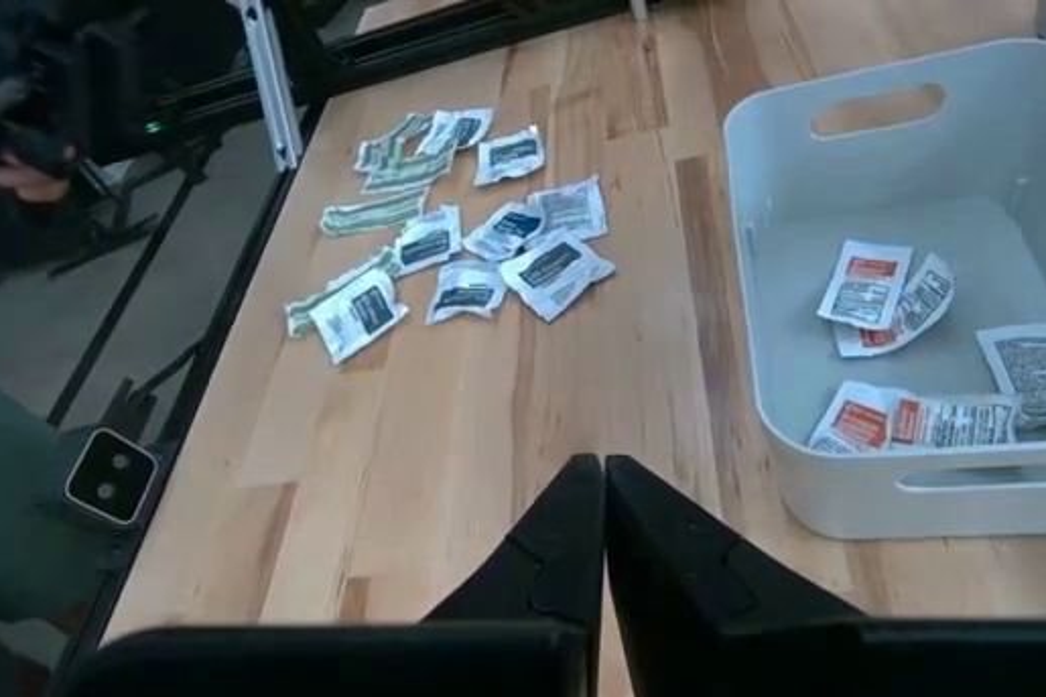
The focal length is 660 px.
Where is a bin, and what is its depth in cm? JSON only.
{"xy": [965, 183], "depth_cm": 32.4}
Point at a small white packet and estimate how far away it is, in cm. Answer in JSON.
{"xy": [929, 291], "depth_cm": 30.0}
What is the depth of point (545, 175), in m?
0.456
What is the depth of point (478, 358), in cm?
37.1
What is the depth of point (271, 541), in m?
0.336
